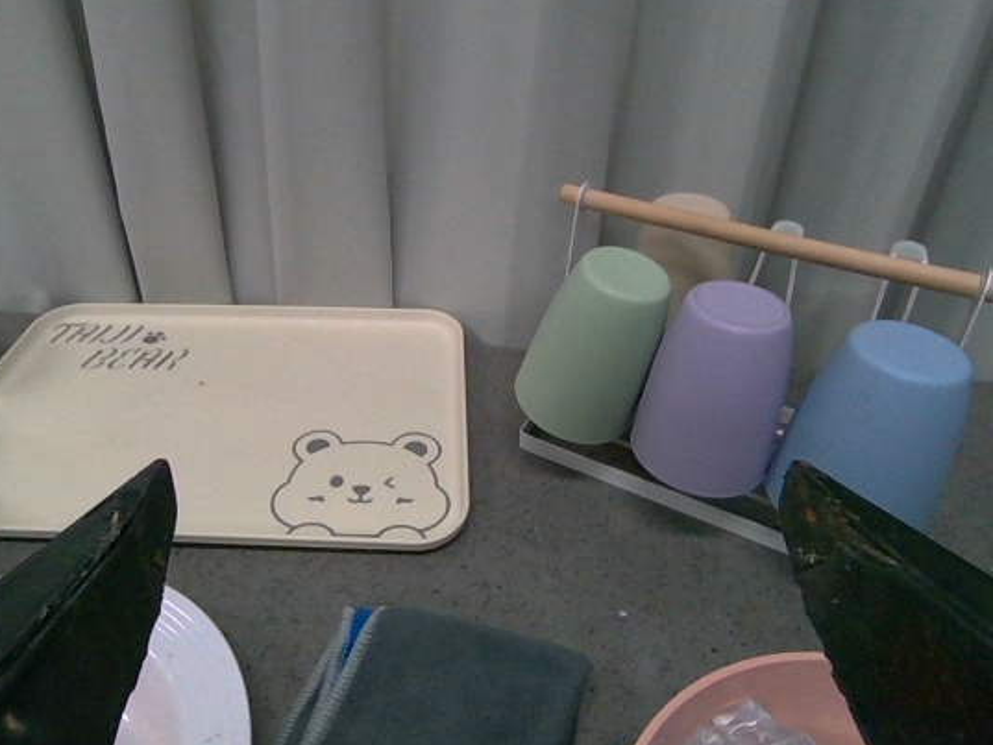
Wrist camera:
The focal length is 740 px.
1. Which way in the onboard image, up or down, gets the tool pointing at the cup rack at (747, 516)?
down
2. Which way in the onboard image, up or down, gets the tool pointing at the plate at (189, 703)?
down
3. Where's the plate at (189, 703) relative to the claw, left or right?
left
4. If we only count the gripper's forward direction, how far is the plate at (189, 703) from the fingertips in centimetres?
12.7 centimetres
5. By how much, and which way, is the cup rack at (747, 516) off to the side of the gripper in centimetres?
right 20.4 centimetres
6. Along the approach axis, how far is the cup rack at (747, 516) ahead of the jaws in centimetres?
25.3 centimetres
